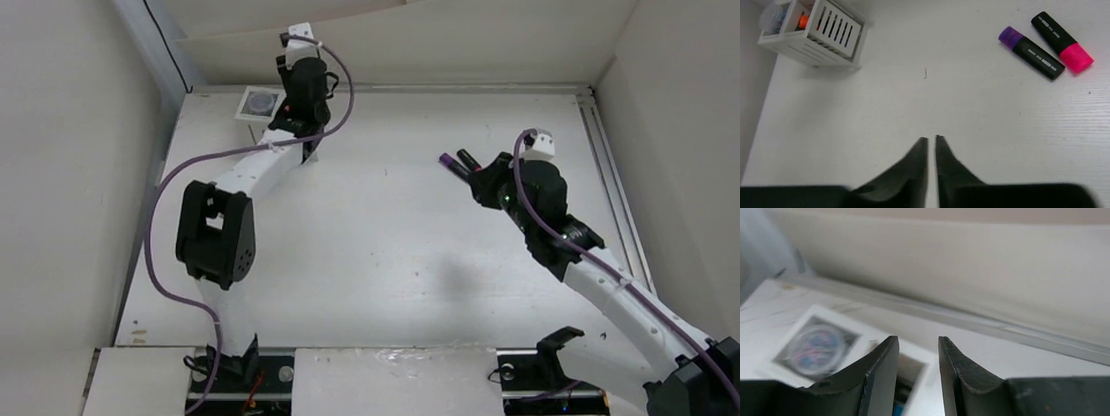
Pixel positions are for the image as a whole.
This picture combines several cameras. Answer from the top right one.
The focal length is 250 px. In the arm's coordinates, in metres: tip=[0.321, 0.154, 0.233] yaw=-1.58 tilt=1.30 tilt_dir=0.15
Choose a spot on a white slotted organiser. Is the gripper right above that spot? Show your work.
White slotted organiser: at (834, 30)
Spot straight below the gripper: (1018, 176)
Offset right in the picture ≈ -0.290 m
Offset up in the picture ≈ 0.282 m
Picture right, in the arm's axes = (cos(yaw), sin(yaw)) = (cos(-1.58), sin(-1.58)) = (-0.009, -1.000)
Picture up, in the arm's axes = (-sin(yaw), cos(yaw)) = (1.000, -0.009)
Move = offset right * picture right + offset up * picture up = -0.290 * (-0.009, -1.000) + 0.282 * (1.000, -0.009) = (0.285, 0.287) m
New position = tip + move = (0.321, 0.154) + (0.285, 0.287) = (0.606, 0.441) m
Length of the move = sqrt(0.285^2 + 0.287^2) = 0.404 m
Lined up (within 0.02 m)? 0.404 >= 0.02, so no
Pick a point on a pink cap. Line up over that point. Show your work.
Pink cap: at (1076, 58)
Spot straight below the gripper: (1018, 176)
Offset right in the picture ≈ 0.095 m
Offset up in the picture ≈ 0.133 m
Picture right, in the arm's axes = (cos(yaw), sin(yaw)) = (cos(-1.58), sin(-1.58)) = (-0.009, -1.000)
Picture up, in the arm's axes = (-sin(yaw), cos(yaw)) = (1.000, -0.009)
Move = offset right * picture right + offset up * picture up = 0.095 * (-0.009, -1.000) + 0.133 * (1.000, -0.009) = (0.132, -0.096) m
New position = tip + move = (0.321, 0.154) + (0.132, -0.096) = (0.453, 0.058) m
Length of the move = sqrt(0.132^2 + (-0.096)^2) = 0.163 m
Lined up already (within 0.02 m)? 0.163 >= 0.02, so no
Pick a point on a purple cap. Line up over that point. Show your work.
Purple cap: at (1011, 37)
Spot straight below the gripper: (1018, 176)
Offset right in the picture ≈ 0.021 m, after correcting for the viewing angle (in raw pixels, the point is left of the landing spot)
Offset up in the picture ≈ 0.191 m
Picture right, in the arm's axes = (cos(yaw), sin(yaw)) = (cos(-1.58), sin(-1.58)) = (-0.009, -1.000)
Picture up, in the arm's axes = (-sin(yaw), cos(yaw)) = (1.000, -0.009)
Move = offset right * picture right + offset up * picture up = 0.021 * (-0.009, -1.000) + 0.191 * (1.000, -0.009) = (0.191, -0.023) m
New position = tip + move = (0.321, 0.154) + (0.191, -0.023) = (0.512, 0.131) m
Length of the move = sqrt(0.191^2 + (-0.023)^2) = 0.192 m
Lined up already (within 0.02 m)? 0.192 >= 0.02, so no
